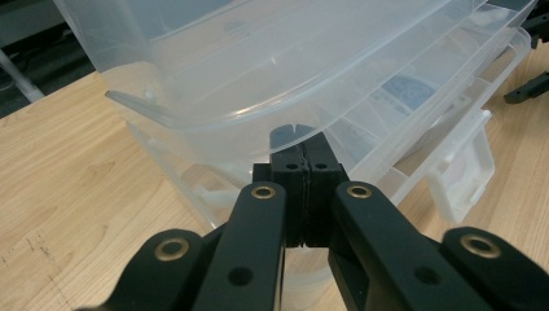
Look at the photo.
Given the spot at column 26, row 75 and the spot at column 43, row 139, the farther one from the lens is the spot at column 26, row 75.
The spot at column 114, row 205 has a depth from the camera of 27 cm.
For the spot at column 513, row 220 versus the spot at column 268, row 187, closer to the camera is the spot at column 268, row 187.
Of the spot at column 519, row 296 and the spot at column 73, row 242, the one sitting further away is the spot at column 73, row 242.
